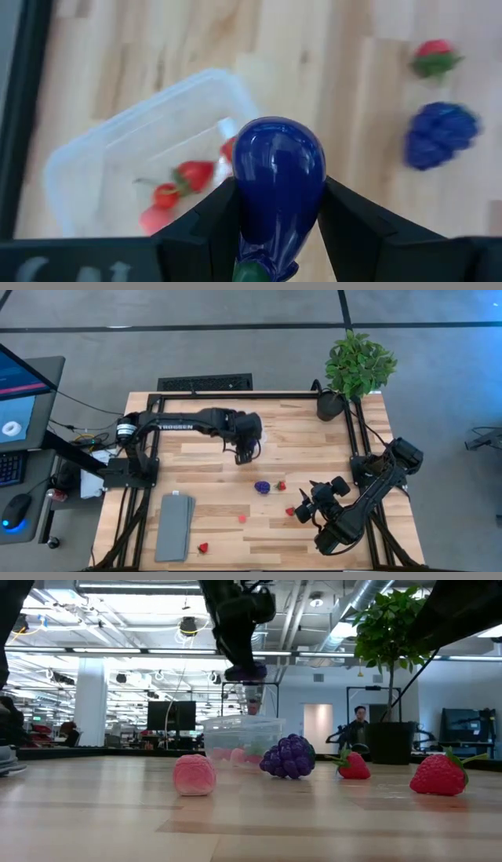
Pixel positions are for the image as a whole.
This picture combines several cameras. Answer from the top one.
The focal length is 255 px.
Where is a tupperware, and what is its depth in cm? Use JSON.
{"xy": [141, 156], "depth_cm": 28.1}
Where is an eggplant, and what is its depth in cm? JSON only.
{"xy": [279, 176], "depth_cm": 8.7}
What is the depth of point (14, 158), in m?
0.28
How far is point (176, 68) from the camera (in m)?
0.28
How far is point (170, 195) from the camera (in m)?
0.25
